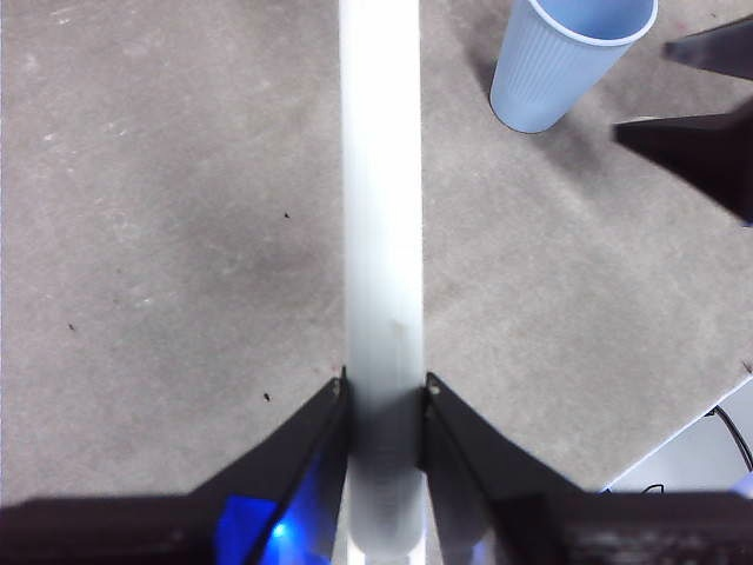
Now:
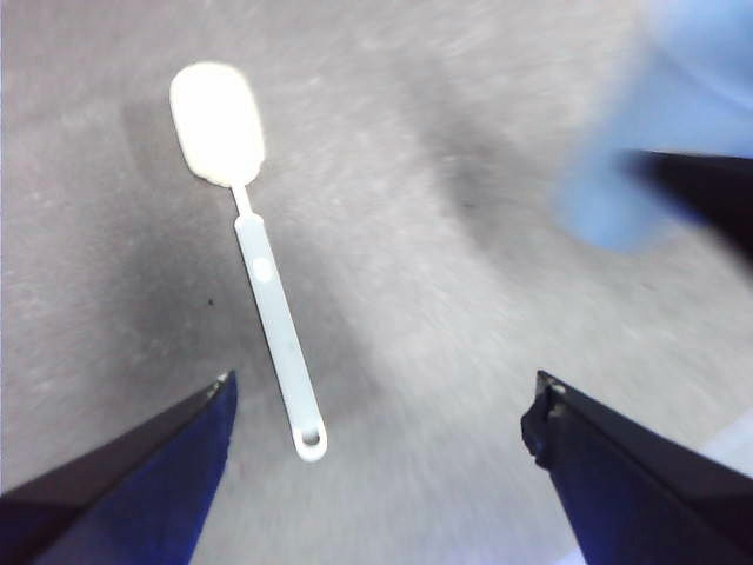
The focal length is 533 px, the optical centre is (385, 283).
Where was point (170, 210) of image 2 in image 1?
[235, 127]
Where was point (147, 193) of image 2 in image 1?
[212, 113]
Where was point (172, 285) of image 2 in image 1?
[247, 201]
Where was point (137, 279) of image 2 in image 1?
[214, 197]
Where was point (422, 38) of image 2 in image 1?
out of view
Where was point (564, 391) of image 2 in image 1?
on the gripper
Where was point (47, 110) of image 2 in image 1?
[107, 38]
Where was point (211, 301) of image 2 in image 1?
[286, 214]
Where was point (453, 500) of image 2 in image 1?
[537, 387]
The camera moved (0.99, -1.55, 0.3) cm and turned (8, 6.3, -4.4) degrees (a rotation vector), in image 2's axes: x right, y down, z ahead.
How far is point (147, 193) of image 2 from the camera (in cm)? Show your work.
Same point in image 1: (212, 113)
Lens distortion: small
Corrected for the turn = (212, 113) rotated by (-8, -6.3, 4.4) degrees = (163, 172)
Disparity in y = 172 − 193 = -21 px
Pixels from centre = 172 − 283 = -111 px
Depth = (focal length × move down − pixels from centre × move ahead) / disparity = (533 × (-1.55) − (-111) × 0.3) / (-21) = (-826.15 − (-33.3)) / (-21) = -792.85 / (-21) = 37.8 cm
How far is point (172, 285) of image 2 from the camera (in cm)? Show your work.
Same point in image 1: (247, 201)
Lens distortion: small
Corrected for the turn = (247, 201) rotated by (-8, -6.3, 4.4) degrees = (189, 262)
Disparity in y = 262 − 285 = -23 px
Pixels from centre = 262 − 283 = -21 px
Depth = (focal length × move down − pixels from centre × move ahead) / disparity = (533 × (-1.55) − (-21) × 0.3) / (-23) = (-826.15 − (-6.3)) / (-23) = -819.85 / (-23) = 35.6 cm
